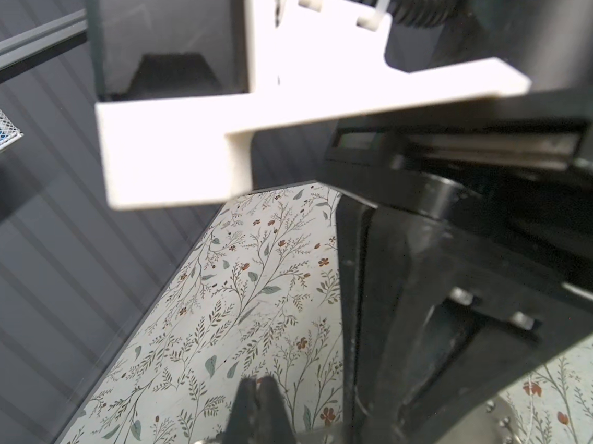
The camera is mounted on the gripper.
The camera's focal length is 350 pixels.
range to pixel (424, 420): 115 millimeters
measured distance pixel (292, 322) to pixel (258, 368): 70 millimeters
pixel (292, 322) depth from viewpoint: 478 millimeters
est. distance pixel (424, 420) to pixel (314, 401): 300 millimeters
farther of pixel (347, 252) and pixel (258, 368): Pixel (258, 368)
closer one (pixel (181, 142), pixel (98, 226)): Pixel (181, 142)
